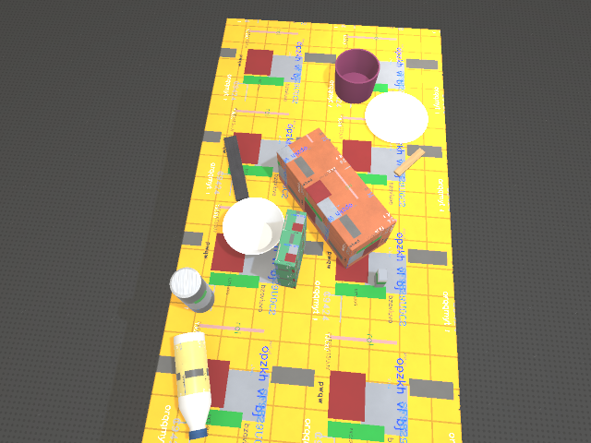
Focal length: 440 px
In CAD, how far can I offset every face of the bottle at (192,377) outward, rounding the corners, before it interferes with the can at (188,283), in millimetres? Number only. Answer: 43
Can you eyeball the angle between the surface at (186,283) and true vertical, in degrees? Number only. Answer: 90
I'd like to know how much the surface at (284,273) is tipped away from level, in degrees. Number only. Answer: 90
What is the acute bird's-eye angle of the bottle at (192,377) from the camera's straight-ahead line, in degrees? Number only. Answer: 9
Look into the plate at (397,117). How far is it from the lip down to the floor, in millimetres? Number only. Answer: 9
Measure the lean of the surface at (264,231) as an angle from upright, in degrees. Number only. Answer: 89
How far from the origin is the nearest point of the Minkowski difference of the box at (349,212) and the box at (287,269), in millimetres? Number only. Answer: 33
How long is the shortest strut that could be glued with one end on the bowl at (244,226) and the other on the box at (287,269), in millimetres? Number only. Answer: 8
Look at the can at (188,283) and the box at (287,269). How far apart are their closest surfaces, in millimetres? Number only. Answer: 126
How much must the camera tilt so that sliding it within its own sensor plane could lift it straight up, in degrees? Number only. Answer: 67
